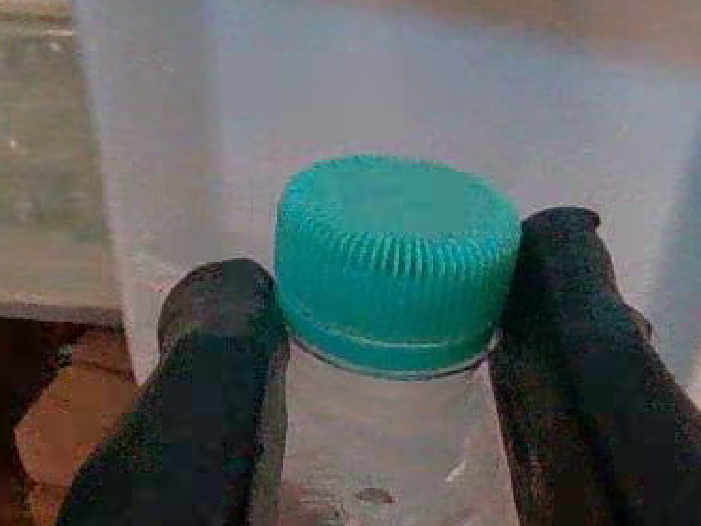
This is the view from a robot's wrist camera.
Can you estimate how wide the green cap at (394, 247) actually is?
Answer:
I'd put it at 0.028 meters.
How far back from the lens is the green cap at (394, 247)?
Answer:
Depth: 0.083 meters.
